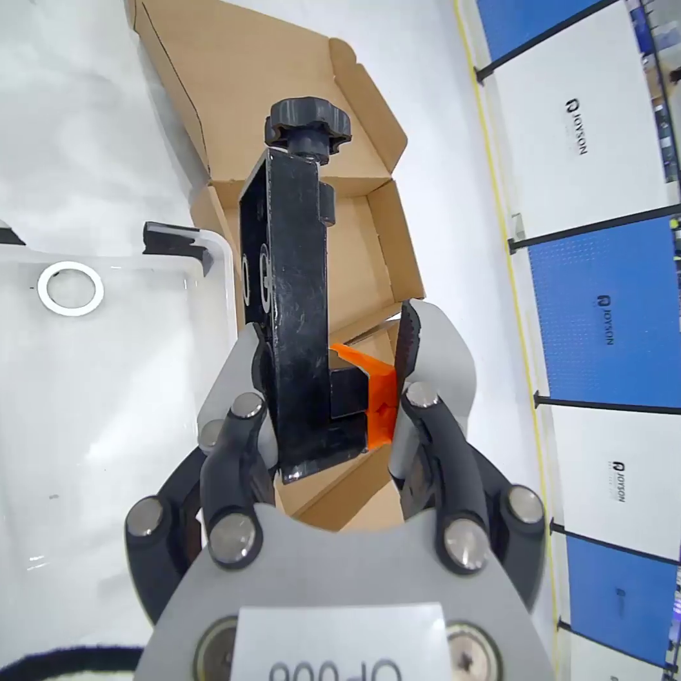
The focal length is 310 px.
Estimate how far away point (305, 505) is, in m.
0.43
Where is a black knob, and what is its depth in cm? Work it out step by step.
Location: (307, 126)
Edges: (270, 113), (348, 141)
Size in pixels = sqrt((348 - 270)^2 + (141 - 113)^2) = 83 px
Real size ≈ 2.9 cm
Depth = focal length * real size / size in pixels = 310 * 2.9 / 83 = 10.8 cm
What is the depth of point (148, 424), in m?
0.31
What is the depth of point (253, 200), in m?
0.11
